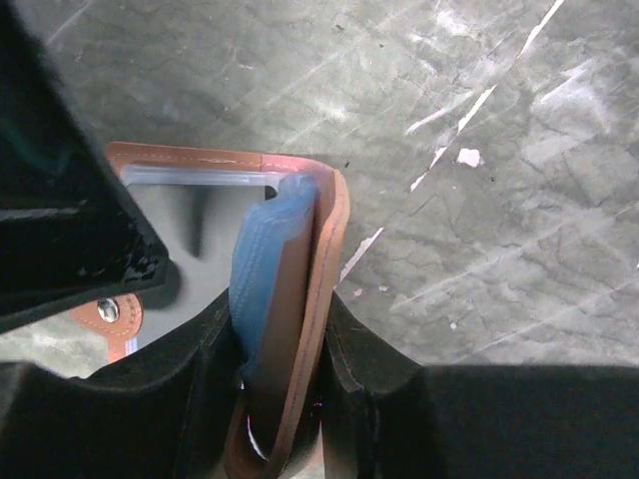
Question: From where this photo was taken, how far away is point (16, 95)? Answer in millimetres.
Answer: About 85 mm.

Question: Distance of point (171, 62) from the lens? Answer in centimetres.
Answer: About 14.9 cm.

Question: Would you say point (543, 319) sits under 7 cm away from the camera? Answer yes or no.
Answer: No.

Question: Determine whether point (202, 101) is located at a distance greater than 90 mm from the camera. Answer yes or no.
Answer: Yes.

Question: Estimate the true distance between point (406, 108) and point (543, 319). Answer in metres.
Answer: About 0.089 m.

